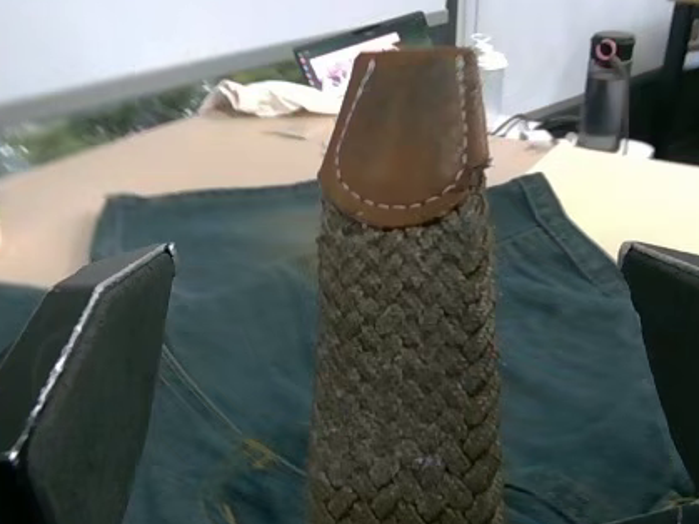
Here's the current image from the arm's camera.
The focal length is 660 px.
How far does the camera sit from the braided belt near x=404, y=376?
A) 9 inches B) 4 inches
B
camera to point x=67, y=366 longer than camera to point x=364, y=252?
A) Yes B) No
B
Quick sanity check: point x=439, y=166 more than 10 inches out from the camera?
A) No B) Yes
A
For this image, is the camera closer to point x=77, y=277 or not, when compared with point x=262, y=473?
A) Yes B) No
A
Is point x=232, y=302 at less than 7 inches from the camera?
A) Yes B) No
B
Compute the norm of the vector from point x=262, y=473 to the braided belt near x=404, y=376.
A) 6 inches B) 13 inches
A
